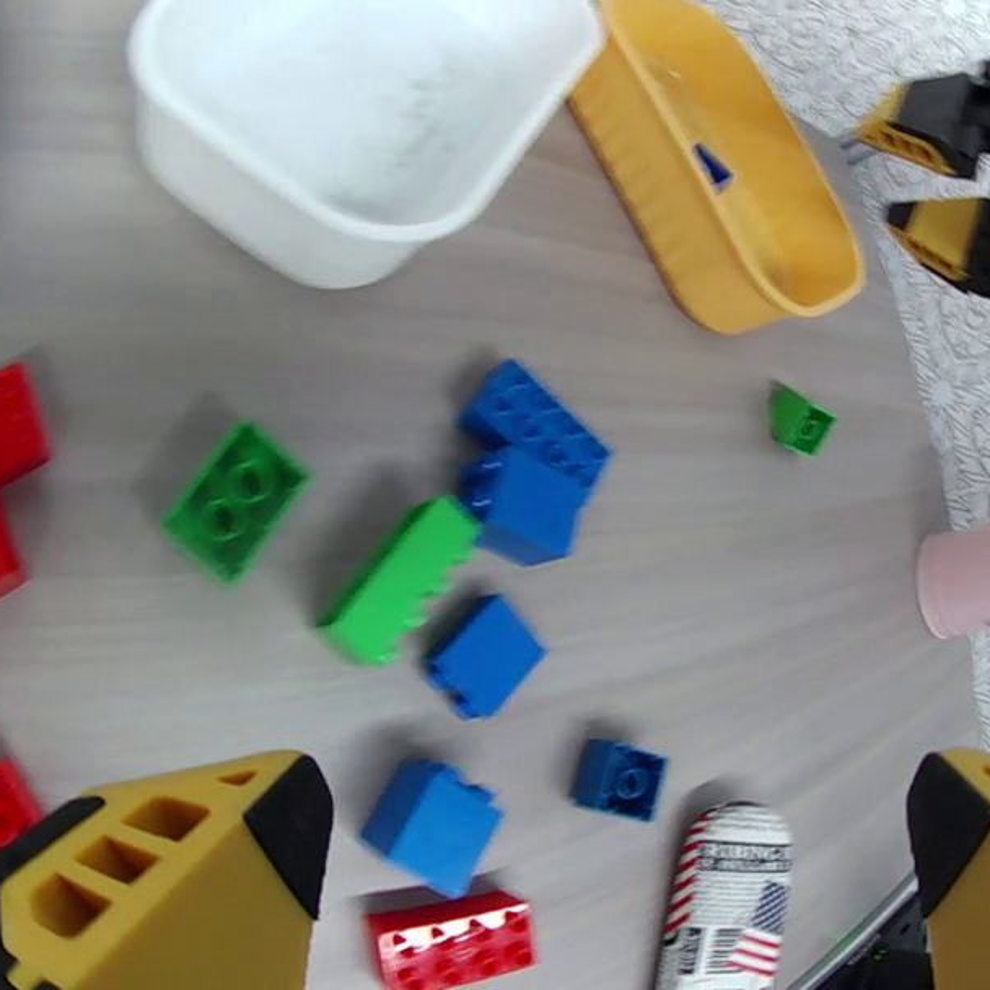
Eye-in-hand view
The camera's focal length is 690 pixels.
Operator: How far is the blue brick seen at (x=433, y=823) displaced sideways from the gripper fingers (mm)? No need to be exact. Use a full sentence.
Robot: The sideways correction needed to align the end effector with the blue brick seen at (x=433, y=823) is 57 millimetres left.
Operator: How far is the green brick seen at (x=433, y=538) displaced sideways from the gripper fingers (mm)? No need to be exact. Use a full sentence.
Robot: The sideways correction needed to align the end effector with the green brick seen at (x=433, y=538) is 58 millimetres left.
Operator: How far is the green lego seen at (x=225, y=516) displaced sideways from the gripper fingers (mm)? No need to be exact. Use a full sentence.
Robot: The sideways correction needed to align the end effector with the green lego seen at (x=225, y=516) is 121 millimetres left.
Operator: What's the distance from my viewpoint to the blue brick seen at (x=433, y=823) (mm)? No need to be exact. Use a full sentence.
Robot: The depth of the blue brick seen at (x=433, y=823) is 203 millimetres.
